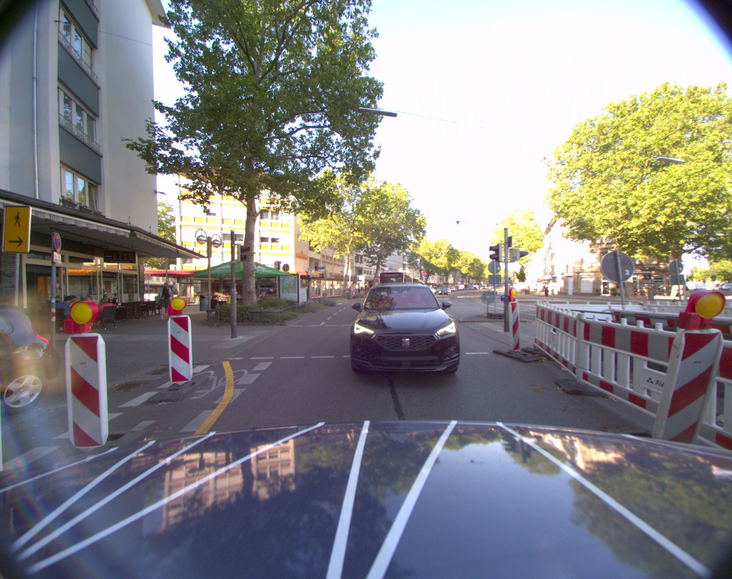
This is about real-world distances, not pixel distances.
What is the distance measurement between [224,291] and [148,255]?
20.9 meters

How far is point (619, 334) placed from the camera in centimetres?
303

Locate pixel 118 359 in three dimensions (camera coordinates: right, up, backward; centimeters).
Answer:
(-602, -163, -621)

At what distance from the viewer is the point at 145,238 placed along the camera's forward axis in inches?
391

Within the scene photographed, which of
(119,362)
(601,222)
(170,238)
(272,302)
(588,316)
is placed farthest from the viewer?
(170,238)

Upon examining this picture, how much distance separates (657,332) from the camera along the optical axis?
3691mm

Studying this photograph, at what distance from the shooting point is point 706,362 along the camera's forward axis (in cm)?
180

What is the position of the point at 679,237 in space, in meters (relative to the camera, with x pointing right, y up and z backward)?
(30.91, 5.44, -25.47)

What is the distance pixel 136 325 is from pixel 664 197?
4058 centimetres

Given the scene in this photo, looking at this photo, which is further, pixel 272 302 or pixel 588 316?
pixel 272 302

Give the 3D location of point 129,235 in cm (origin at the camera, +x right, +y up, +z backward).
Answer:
(-835, 200, -901)

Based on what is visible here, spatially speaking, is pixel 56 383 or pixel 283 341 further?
pixel 283 341

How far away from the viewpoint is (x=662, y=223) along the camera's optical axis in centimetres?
2213

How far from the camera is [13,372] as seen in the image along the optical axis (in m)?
3.21

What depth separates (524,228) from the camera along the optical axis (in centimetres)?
5016

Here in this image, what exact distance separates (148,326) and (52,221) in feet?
18.5

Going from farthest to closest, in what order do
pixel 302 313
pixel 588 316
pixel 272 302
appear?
pixel 302 313 → pixel 272 302 → pixel 588 316

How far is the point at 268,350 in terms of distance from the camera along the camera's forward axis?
23.0ft

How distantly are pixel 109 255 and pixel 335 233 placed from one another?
18487 mm

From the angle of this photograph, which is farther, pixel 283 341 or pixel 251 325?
pixel 251 325

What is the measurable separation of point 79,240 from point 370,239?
23066mm

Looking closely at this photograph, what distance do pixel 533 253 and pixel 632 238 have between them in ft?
80.5

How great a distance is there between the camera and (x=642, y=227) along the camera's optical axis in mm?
27011
